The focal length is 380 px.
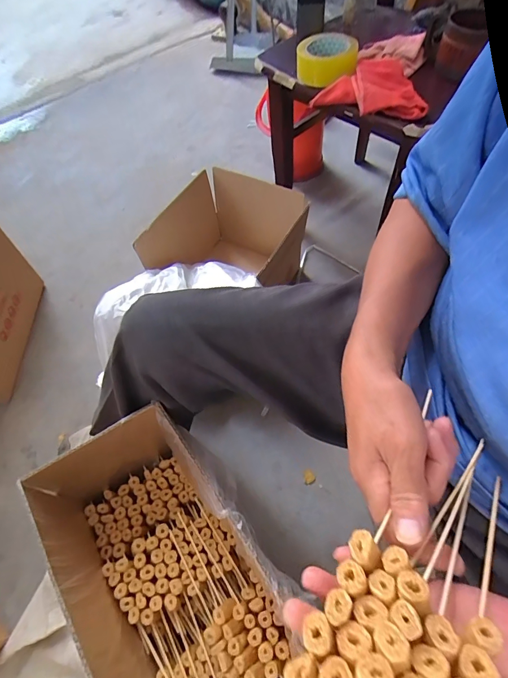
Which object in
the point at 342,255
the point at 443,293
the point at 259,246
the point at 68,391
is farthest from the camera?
the point at 259,246

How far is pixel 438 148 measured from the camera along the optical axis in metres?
0.337

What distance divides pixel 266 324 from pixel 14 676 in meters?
0.710

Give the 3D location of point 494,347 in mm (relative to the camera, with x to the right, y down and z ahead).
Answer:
(175, 6, 273)

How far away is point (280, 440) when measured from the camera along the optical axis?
786 millimetres

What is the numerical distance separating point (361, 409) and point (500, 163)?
19.5cm

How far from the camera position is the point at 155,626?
52.4 centimetres

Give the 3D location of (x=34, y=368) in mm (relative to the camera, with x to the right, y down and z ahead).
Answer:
(-545, 72, 933)

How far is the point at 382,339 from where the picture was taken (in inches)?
12.17

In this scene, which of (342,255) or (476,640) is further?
(342,255)

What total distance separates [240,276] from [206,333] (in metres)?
0.498

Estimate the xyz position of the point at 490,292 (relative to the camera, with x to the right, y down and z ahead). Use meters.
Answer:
(0.176, -0.034, 0.279)

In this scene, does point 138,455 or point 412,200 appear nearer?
point 412,200

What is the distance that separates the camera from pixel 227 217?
113.8 centimetres

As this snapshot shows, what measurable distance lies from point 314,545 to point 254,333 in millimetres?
539

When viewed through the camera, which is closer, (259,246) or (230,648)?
(230,648)

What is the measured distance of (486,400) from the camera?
0.282 metres

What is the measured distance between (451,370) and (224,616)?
42.3 centimetres

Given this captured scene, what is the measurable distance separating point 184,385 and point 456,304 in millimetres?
284

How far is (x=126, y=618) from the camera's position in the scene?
501mm

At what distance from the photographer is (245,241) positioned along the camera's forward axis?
1229 millimetres

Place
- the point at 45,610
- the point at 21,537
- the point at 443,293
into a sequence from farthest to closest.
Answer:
the point at 21,537 > the point at 45,610 > the point at 443,293

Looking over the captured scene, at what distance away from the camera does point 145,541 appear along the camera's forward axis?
54.7 cm
